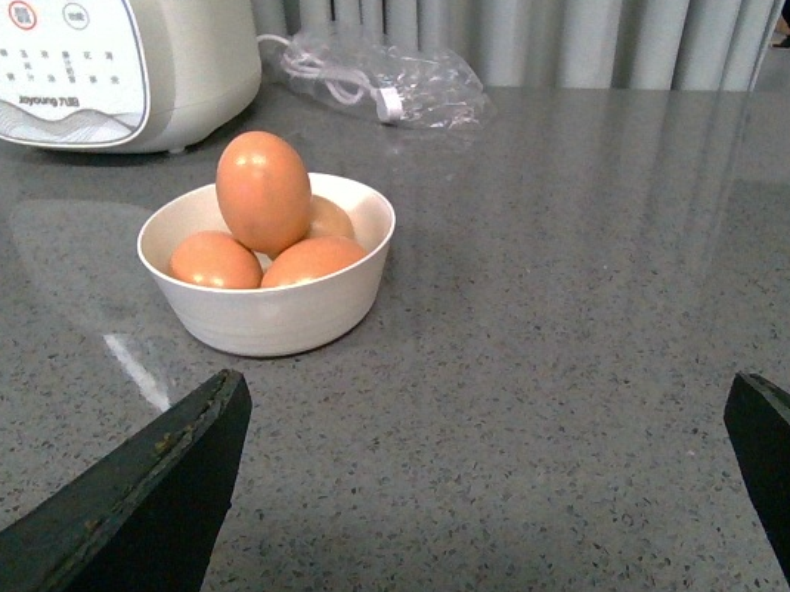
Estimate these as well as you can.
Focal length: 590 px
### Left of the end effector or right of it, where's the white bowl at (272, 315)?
Looks like left.

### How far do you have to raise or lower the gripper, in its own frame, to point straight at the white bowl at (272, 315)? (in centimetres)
Shift 7 centimetres down.

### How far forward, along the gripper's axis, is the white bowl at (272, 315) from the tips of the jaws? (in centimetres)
About 12 centimetres.

